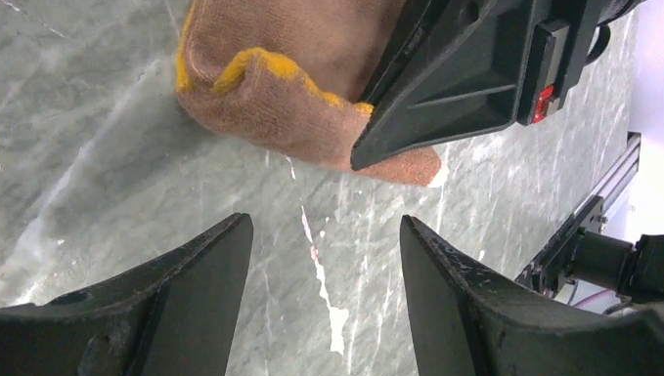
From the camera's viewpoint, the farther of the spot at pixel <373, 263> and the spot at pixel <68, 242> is the spot at pixel <373, 263>.
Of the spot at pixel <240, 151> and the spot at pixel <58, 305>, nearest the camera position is the spot at pixel <58, 305>.
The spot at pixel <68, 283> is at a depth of 16.5 cm.
